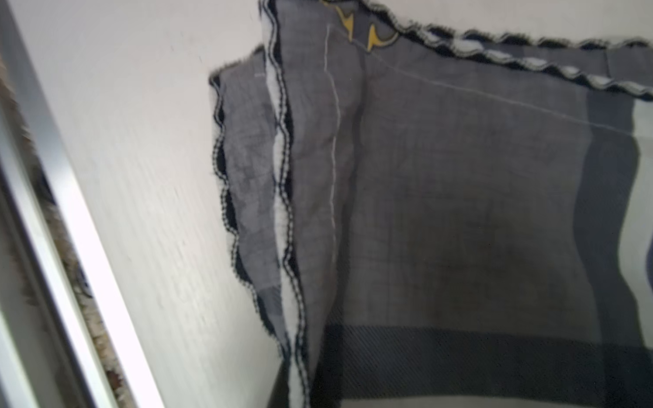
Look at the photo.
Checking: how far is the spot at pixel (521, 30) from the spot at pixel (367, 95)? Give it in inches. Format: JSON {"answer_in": 3.1}
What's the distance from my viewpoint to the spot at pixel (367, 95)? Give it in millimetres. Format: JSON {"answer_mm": 124}
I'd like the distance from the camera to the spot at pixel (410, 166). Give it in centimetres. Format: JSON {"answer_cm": 12.5}
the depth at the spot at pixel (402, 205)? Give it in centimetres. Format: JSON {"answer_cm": 12.3}
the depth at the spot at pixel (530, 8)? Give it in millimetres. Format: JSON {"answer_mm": 145}
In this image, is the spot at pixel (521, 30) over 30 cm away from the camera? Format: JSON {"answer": false}
